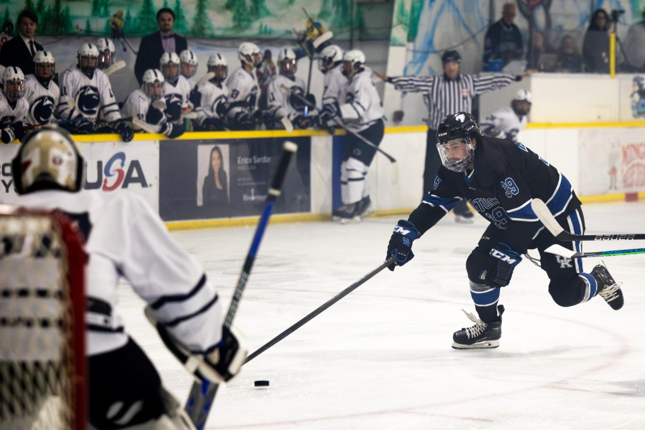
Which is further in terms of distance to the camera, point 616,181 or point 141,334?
point 616,181

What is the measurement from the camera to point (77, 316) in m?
3.44

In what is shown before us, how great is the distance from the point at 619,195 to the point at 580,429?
17160mm

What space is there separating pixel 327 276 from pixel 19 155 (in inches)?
377

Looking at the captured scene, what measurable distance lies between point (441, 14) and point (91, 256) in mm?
22060

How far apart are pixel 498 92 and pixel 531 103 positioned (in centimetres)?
94

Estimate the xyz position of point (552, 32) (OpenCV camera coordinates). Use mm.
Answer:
(2765, -2191, 26547)

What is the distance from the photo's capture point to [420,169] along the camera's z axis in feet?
70.5

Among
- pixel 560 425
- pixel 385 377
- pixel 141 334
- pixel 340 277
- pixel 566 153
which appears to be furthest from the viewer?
pixel 566 153

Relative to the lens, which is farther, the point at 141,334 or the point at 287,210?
the point at 287,210

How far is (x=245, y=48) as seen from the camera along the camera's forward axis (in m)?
20.4

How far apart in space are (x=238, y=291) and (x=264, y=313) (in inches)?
250

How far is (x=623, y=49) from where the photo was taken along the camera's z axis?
27.2m

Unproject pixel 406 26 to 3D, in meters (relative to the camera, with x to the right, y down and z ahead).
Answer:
(0.95, -2.14, 25.09)

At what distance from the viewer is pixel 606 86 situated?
2445 centimetres

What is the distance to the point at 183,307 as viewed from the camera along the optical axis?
400 centimetres

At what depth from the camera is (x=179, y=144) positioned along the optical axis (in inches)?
719

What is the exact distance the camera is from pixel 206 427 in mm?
6988

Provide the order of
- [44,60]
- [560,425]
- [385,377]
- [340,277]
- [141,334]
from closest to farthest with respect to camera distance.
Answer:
[560,425] → [385,377] → [141,334] → [340,277] → [44,60]

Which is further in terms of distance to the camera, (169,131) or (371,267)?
(169,131)

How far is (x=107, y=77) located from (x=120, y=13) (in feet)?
11.4

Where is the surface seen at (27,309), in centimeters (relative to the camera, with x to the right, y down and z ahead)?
(-49, 16, 370)

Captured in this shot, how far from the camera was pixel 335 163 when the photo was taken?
20.3 metres
